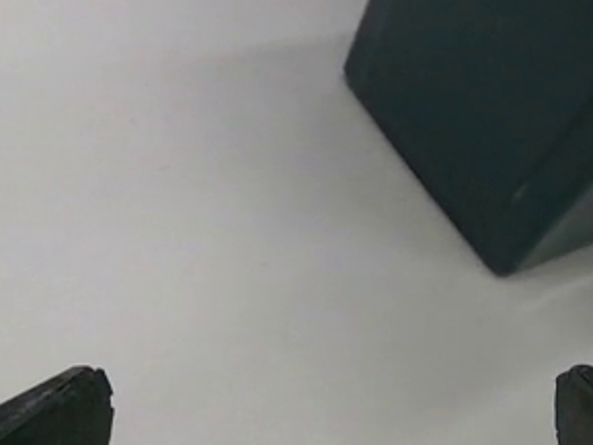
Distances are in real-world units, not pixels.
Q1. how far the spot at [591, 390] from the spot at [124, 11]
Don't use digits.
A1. sixty-four centimetres

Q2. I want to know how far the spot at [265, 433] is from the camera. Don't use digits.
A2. forty-nine centimetres

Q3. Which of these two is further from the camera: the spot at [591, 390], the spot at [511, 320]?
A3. the spot at [511, 320]

